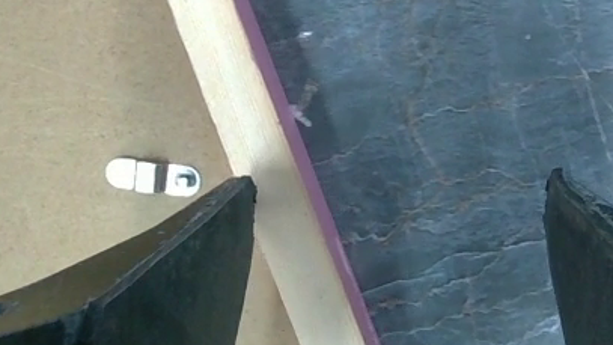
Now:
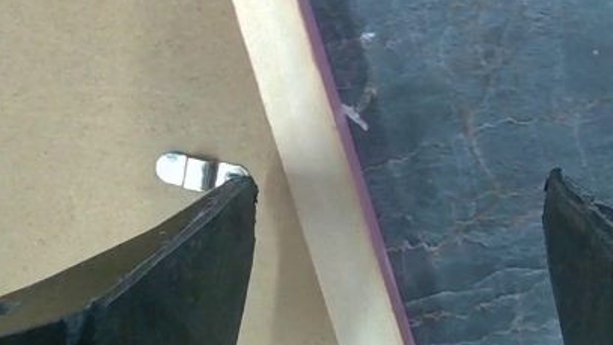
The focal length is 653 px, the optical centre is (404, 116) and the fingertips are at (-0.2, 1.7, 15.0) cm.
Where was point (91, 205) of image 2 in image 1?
[44, 215]
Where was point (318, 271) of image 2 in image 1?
[272, 265]
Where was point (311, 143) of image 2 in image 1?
[256, 141]
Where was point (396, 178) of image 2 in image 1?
[342, 172]
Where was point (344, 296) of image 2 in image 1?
[300, 288]
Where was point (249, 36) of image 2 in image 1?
[187, 38]
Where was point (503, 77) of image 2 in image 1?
[440, 67]
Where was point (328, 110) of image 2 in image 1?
[272, 108]
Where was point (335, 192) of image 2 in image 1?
[284, 188]
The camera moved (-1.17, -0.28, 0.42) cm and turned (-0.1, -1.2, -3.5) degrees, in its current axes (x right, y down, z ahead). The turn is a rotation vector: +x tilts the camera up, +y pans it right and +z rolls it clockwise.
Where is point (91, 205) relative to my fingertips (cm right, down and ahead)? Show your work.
In image 1: (44, 215)
Lens distortion: small
With the camera's turn undone = (44, 215) rotated by (0.1, 1.2, 3.5) degrees = (56, 191)
Disparity in x = 56 - 91 = -35 px
Pixels from centre = 56 - 404 = -348 px
Depth = (focal length * move right - pixels from centre * move ahead) / disparity = (653 * (-1.17) - (-348) * 0.42) / (-35) = (-764.01 - (-146.16)) / (-35) = -617.85 / (-35) = 17.7 cm
Right of the camera = (x - centre x) * depth / focal length = (91 - 404) * 17.7 / 653 = -8.5 cm
Down from the camera = (y - centre y) * depth / focal length = (205 - 116) * 17.7 / 653 = 2.4 cm
From the fingertips = (right, down, depth) - fingertips = (-8.5, 2.4, 17.7) - (-0.2, 1.7, 15.0) = (-8.3, 0.7, 2.7) cm
Between the fingers? no
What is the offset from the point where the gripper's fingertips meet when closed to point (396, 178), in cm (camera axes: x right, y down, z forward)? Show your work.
In image 1: (342, 172)
Lens distortion: small
With the camera's turn undone = (342, 172) rotated by (0.1, 1.2, 3.5) degrees = (353, 167)
Disparity in x = 353 - 396 = -43 px
Pixels from centre = 353 - 404 = -51 px
Depth = (focal length * move right - pixels from centre * move ahead) / disparity = (653 * (-1.17) - (-51) * 0.42) / (-43) = (-764.01 - (-21.42)) / (-43) = -742.59 / (-43) = 17.3 cm
Right of the camera = (x - centre x) * depth / focal length = (396 - 404) * 17.3 / 653 = -0.2 cm
Down from the camera = (y - centre y) * depth / focal length = (178 - 116) * 17.3 / 653 = 1.6 cm
From the fingertips = (right, down, depth) - fingertips = (-0.2, 1.6, 17.3) - (-0.2, 1.7, 15.0) = (0.0, -0.1, 2.3) cm
Between the fingers? no
